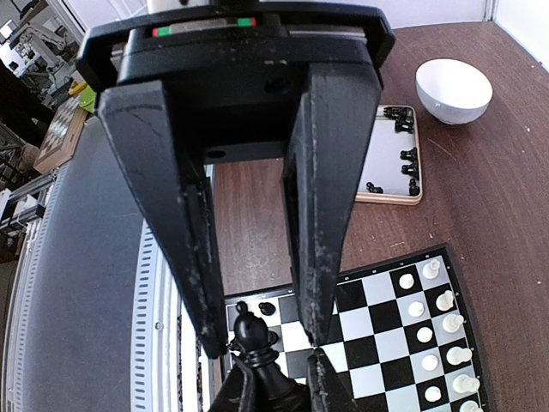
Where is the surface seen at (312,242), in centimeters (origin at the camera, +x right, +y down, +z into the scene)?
(0.8, 1.0, 7.3)

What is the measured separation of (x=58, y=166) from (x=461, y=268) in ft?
3.032

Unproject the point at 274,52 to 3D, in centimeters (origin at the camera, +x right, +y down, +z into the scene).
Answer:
(-0.1, -3.8, 6.7)

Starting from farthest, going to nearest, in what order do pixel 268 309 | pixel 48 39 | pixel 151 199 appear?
pixel 48 39 → pixel 268 309 → pixel 151 199

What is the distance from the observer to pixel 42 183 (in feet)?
2.028

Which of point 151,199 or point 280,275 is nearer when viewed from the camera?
point 151,199

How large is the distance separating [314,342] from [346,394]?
2.0 cm

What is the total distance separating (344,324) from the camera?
283 mm

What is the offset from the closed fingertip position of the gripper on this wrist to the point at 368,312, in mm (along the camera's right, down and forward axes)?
(92, 59, 191)

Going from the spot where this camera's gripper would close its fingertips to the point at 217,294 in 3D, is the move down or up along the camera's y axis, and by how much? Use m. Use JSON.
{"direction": "up", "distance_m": 0.029}

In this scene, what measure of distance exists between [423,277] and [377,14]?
0.280 m

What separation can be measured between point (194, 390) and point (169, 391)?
37mm

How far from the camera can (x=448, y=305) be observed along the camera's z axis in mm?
244

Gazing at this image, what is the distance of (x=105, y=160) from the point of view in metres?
0.579

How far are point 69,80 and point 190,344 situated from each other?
126.1cm

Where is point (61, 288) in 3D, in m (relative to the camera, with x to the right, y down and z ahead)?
(-0.415, 0.162, 0.433)

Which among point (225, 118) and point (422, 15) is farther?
point (422, 15)

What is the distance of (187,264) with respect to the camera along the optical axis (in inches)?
2.75

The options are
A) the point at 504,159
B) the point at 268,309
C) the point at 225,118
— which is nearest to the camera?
the point at 225,118

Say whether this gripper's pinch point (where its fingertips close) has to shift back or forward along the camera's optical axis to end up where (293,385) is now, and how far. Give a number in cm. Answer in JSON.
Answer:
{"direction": "back", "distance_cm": 2.0}

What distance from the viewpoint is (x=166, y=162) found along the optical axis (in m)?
0.065

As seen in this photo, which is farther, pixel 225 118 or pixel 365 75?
pixel 225 118

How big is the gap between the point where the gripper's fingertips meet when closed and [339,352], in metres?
0.211

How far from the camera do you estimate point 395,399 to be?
228 mm

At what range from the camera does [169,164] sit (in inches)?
2.55

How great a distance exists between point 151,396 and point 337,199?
0.388 metres

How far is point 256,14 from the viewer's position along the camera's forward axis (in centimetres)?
7.0
